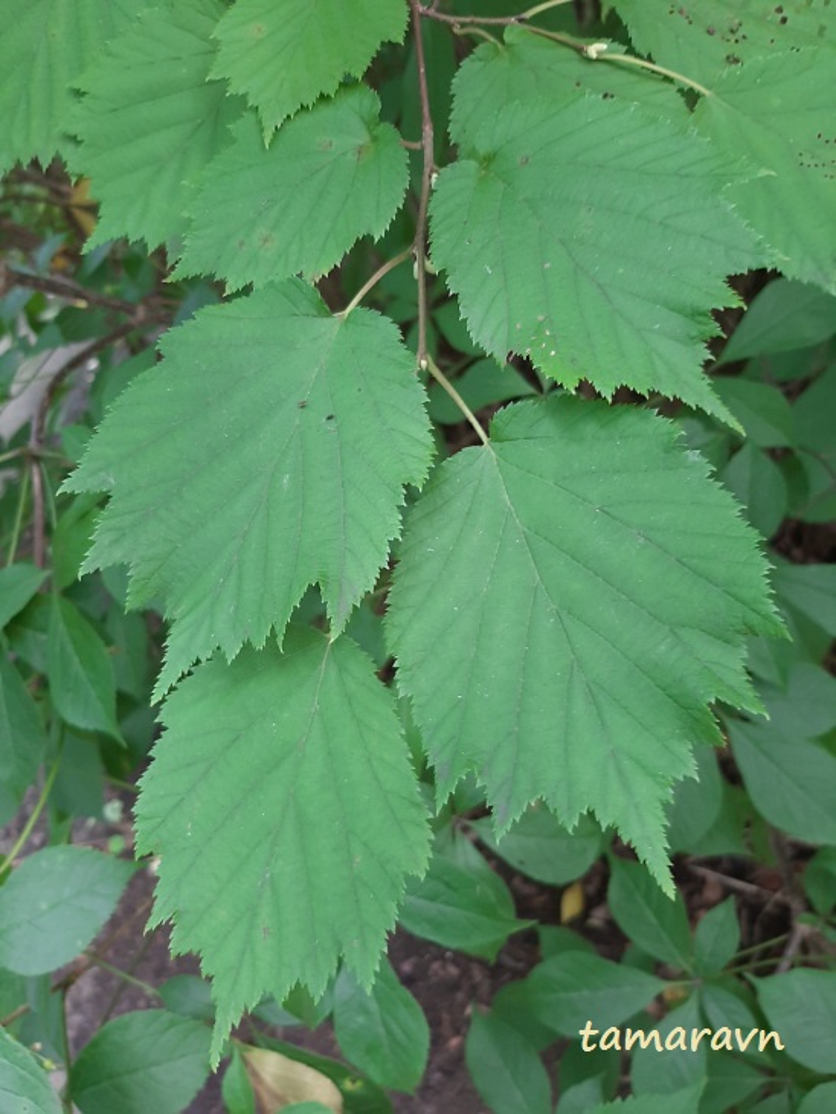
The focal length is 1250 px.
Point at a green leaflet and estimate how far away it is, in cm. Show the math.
Position in the image: (575, 615)
Endpoints: (571, 821), (575, 400)
Span in the image = sqrt((575 - 571)^2 + (821 - 400)^2) = 421 px
Physical span: about 8.7 cm
Depth = focal length * physical span / span in the image = 1250 * 8.7 / 421 = 25.8 cm
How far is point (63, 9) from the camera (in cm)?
30.0
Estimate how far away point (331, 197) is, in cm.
27.5
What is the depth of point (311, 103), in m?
0.27
